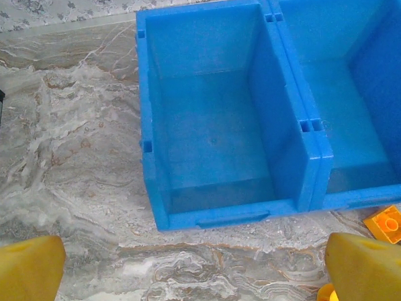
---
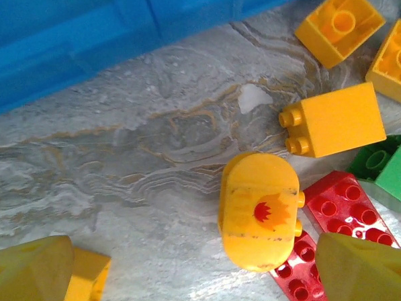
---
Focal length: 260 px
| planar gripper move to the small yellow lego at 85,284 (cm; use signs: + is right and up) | [-5.8, -5.6] |
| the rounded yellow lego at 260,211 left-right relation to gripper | right |
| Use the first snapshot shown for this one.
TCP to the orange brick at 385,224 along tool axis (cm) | 15.7 |
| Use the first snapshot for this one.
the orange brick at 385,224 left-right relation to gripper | right |
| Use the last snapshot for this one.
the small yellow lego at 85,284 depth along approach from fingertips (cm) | 2.7 |
